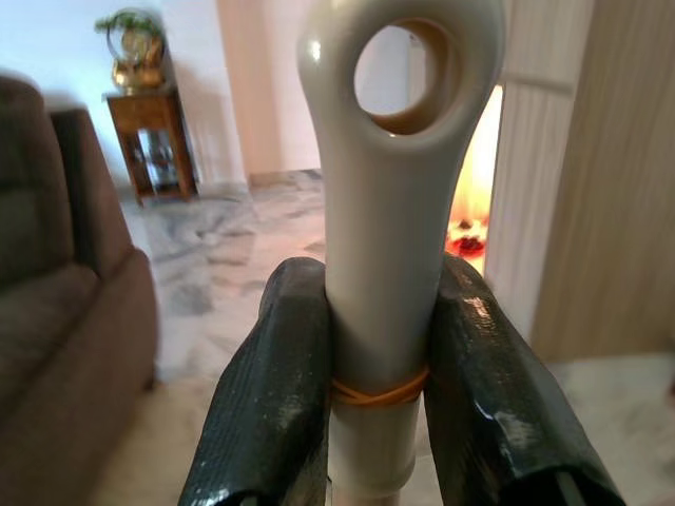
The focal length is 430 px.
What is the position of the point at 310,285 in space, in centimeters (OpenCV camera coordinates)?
(-0.5, 0.6, 7.7)

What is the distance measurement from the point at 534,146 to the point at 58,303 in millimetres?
1158

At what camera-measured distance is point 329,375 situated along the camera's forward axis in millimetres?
67

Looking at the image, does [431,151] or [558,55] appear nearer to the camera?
[431,151]

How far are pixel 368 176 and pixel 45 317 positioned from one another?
91.8 cm

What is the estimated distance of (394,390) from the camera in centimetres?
8.1

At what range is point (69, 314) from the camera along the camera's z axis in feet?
2.684

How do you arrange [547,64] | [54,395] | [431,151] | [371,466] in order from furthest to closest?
1. [547,64]
2. [54,395]
3. [371,466]
4. [431,151]

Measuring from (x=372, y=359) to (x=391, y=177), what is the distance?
0.111ft

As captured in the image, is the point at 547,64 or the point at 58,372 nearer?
the point at 58,372

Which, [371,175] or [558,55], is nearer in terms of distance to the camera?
[371,175]

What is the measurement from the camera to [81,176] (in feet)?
2.997

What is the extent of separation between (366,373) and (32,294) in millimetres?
930

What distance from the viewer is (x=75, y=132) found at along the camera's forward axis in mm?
912

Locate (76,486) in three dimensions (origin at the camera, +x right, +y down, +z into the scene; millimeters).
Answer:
(-504, 449, 826)

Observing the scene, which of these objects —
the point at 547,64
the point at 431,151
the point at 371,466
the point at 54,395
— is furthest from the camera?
the point at 547,64

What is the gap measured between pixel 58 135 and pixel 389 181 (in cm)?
104.3

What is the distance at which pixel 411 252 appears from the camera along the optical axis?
0.067 meters

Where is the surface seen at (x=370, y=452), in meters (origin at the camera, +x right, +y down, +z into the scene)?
(0.007, 0.043, 0.091)

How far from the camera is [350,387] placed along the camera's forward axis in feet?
0.268

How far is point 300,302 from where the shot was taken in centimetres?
7.2

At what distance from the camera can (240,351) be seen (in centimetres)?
6.7

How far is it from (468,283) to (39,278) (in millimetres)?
966
